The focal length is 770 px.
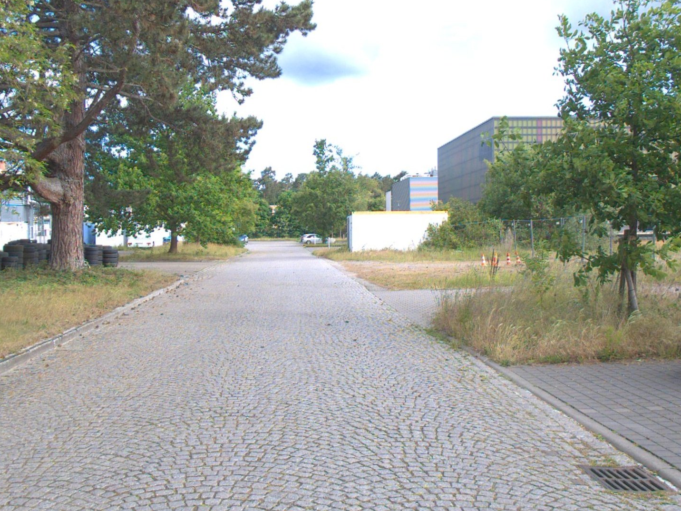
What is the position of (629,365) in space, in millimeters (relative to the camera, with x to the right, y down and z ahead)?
(3468, 1259, 9382)

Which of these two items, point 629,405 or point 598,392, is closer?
point 629,405

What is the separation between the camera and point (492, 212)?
173 ft

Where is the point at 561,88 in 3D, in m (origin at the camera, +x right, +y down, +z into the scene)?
(3.37, -2.42, 11.78)

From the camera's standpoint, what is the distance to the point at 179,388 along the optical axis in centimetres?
797

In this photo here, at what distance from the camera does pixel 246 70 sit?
82.6ft

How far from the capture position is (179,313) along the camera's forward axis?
52.1 ft

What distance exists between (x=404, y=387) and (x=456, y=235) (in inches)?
1645

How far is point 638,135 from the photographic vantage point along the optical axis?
1224cm

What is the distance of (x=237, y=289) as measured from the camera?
903 inches

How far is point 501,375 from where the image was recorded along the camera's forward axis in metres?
9.09

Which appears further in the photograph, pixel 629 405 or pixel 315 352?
pixel 315 352

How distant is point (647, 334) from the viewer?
32.7 ft

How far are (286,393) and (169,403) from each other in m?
1.16

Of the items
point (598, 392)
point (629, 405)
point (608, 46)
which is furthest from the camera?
point (608, 46)

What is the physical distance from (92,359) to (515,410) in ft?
18.9

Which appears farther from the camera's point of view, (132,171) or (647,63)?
(132,171)

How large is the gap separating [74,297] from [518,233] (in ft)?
118

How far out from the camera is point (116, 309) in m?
16.1

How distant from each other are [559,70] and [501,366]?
5.56 meters

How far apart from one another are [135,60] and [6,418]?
9.40 meters

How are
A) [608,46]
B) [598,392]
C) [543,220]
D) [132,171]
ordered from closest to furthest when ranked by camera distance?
1. [598,392]
2. [608,46]
3. [132,171]
4. [543,220]

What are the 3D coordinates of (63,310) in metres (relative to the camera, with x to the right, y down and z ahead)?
(-5.03, 0.95, 13.80)
